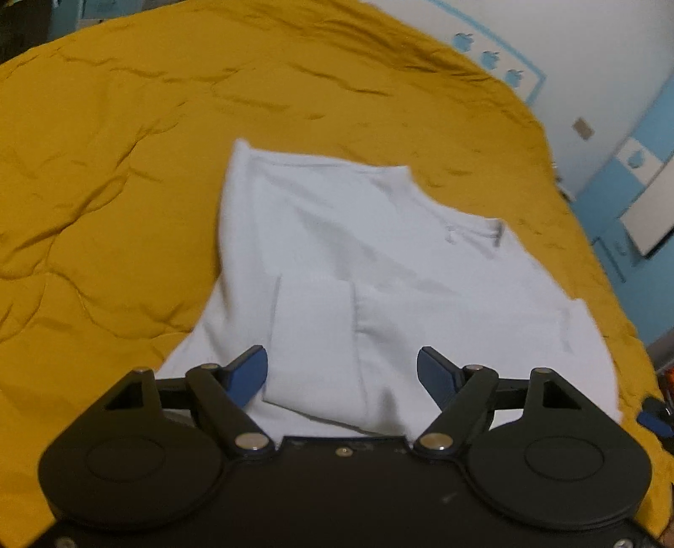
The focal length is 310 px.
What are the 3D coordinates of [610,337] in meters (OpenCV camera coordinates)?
(0.490, 0.116, 0.427)

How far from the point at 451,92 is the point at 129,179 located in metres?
1.213

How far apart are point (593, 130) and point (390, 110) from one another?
180.1 cm

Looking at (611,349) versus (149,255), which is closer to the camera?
(149,255)

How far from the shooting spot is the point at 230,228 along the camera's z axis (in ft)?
0.678

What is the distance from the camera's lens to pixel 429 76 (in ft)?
3.411

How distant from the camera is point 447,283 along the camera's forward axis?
28.8cm

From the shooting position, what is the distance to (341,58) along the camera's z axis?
79.0 centimetres

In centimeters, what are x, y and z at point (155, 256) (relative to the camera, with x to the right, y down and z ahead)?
(-12.4, -1.2, 18.2)

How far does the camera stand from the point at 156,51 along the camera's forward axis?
35.4 centimetres

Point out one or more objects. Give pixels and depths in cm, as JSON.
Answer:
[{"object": "mustard bedspread", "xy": [127, 169], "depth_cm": 20.8}, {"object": "collar", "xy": [493, 234], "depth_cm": 39.1}, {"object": "white shirt", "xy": [379, 261], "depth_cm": 26.2}, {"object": "sleeve", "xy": [312, 337], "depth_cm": 19.1}]

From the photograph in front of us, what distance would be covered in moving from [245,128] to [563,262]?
22.72 inches

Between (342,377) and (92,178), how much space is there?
0.795ft

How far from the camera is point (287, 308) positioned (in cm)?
19.6

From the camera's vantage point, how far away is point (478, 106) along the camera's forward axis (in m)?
1.087

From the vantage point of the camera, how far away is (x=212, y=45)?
468 millimetres

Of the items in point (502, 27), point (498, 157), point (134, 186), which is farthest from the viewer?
point (502, 27)

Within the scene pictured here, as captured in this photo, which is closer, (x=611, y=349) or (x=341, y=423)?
(x=341, y=423)
